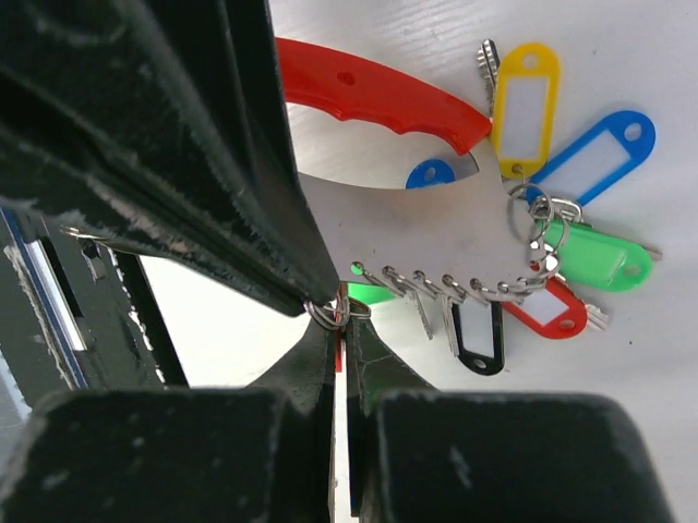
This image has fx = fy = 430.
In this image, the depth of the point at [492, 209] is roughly 156 millimetres.
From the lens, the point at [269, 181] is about 81 millimetres away.
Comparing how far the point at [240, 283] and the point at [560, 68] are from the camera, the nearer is the point at [240, 283].
